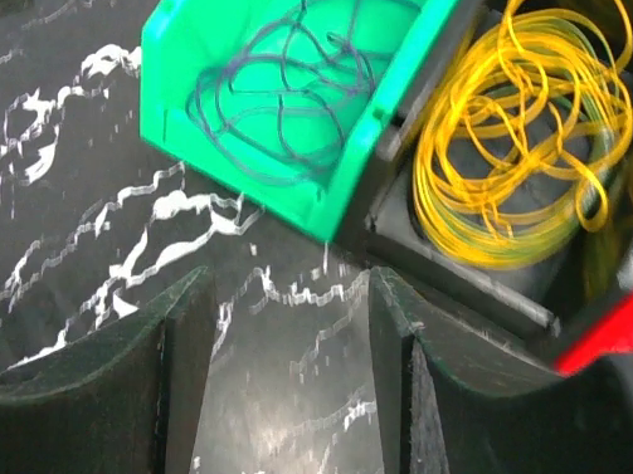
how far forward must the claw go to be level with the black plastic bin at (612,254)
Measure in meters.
0.050 m.
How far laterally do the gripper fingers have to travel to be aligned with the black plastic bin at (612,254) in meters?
0.132 m right.
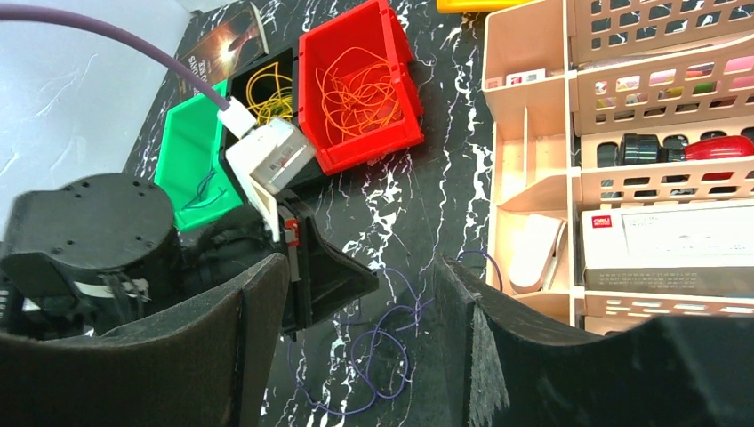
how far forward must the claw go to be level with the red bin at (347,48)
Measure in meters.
0.393 m.
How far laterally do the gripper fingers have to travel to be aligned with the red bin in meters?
0.026 m left.
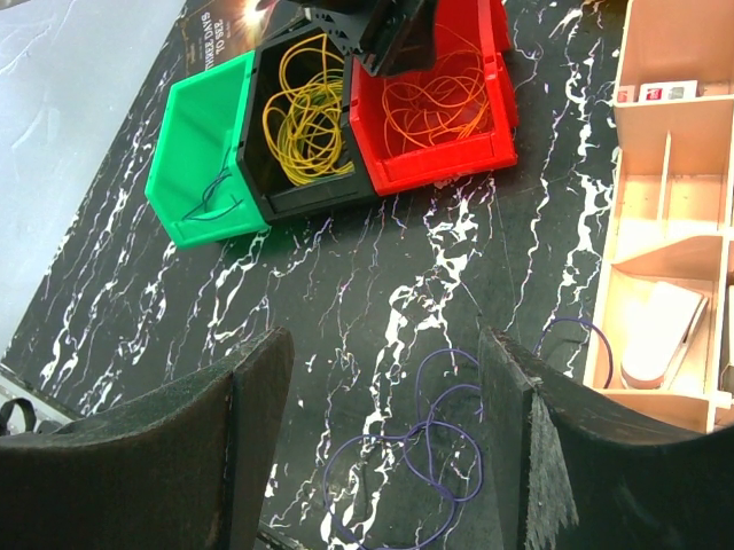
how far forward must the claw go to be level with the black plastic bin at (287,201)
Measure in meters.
0.267 m.
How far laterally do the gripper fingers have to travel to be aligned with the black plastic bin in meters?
0.099 m left.
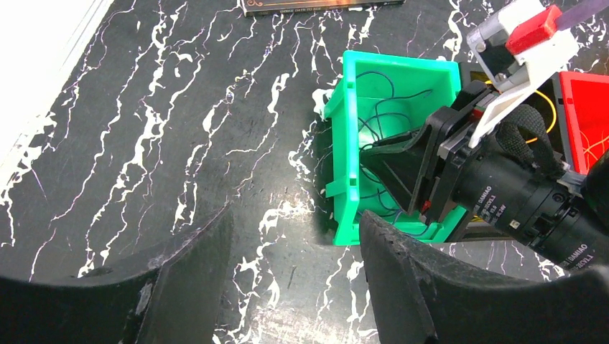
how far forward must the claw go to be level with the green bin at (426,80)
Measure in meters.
0.201 m.
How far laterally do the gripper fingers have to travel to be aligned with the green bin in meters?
0.136 m right.
